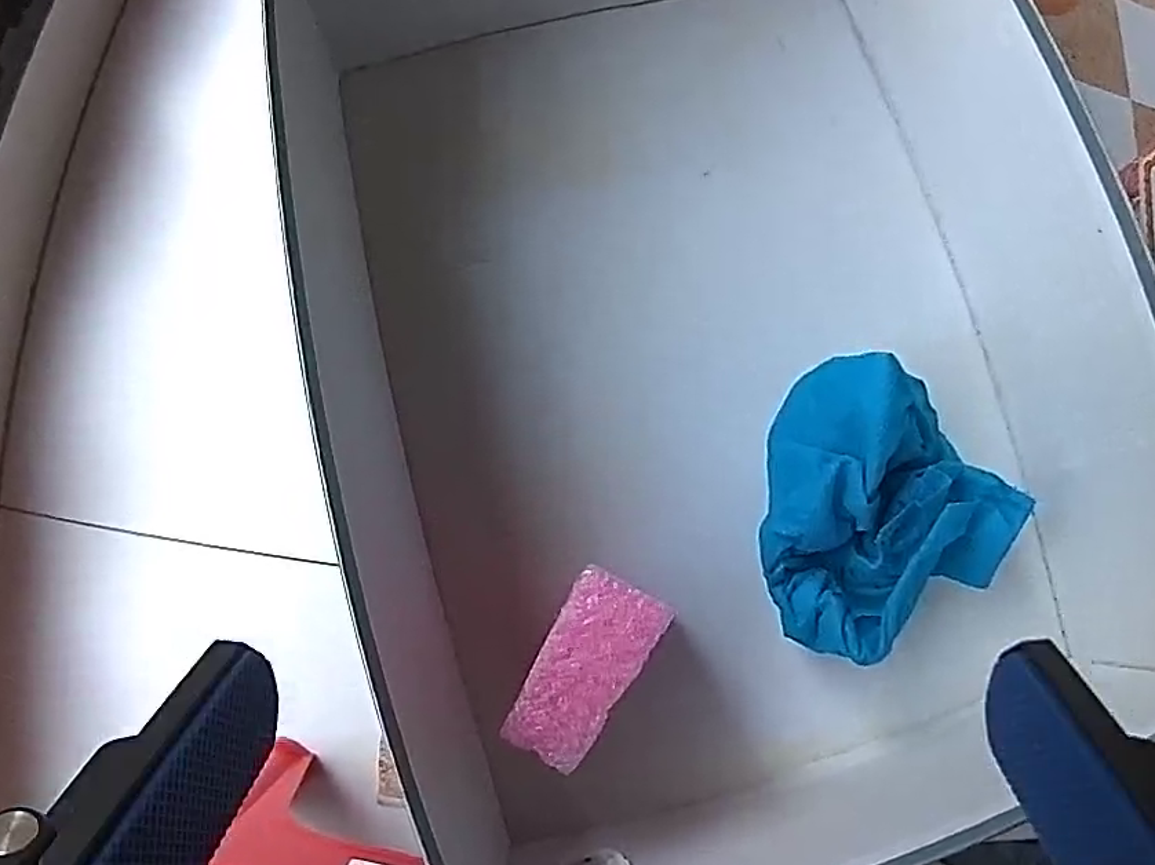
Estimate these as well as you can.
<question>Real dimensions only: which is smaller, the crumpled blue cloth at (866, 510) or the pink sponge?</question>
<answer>the pink sponge</answer>
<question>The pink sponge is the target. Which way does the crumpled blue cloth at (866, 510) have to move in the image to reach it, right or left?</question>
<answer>left</answer>
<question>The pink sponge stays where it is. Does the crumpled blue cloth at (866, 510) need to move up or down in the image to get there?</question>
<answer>down</answer>
